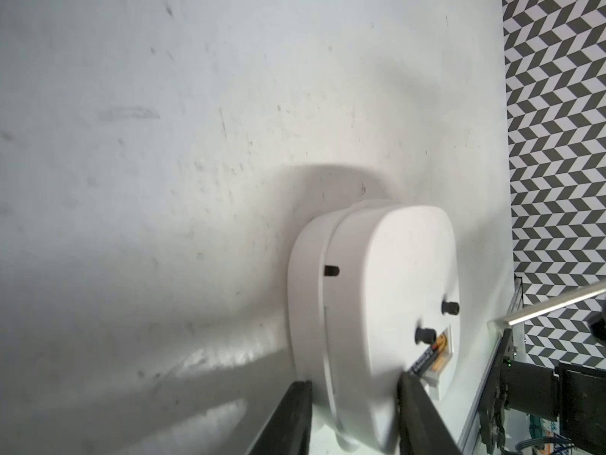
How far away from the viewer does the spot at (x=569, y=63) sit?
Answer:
Roughly 43.8 centimetres.
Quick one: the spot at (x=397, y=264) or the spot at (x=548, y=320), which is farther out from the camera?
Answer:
The spot at (x=548, y=320) is deeper.
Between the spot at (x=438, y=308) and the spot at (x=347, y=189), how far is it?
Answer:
6.8 centimetres or so.
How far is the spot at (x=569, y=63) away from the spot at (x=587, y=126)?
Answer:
Straight line: 11.5 centimetres.
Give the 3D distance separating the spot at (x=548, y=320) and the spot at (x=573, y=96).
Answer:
Close to 44.4 centimetres.
